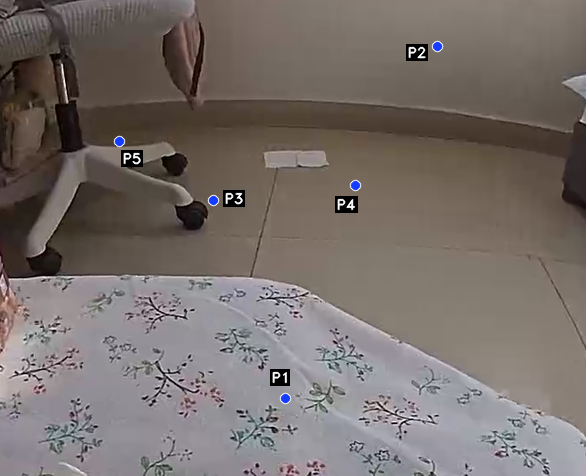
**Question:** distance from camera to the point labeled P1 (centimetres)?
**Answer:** About 36 cm.

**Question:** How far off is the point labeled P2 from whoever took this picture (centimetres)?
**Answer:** About 161 cm.

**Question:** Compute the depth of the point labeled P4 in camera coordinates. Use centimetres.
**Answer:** About 134 cm.

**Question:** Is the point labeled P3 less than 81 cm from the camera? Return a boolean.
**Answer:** False

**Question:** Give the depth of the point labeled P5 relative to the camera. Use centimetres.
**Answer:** About 165 cm.

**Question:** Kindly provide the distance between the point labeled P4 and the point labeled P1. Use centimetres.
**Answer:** About 102 cm.

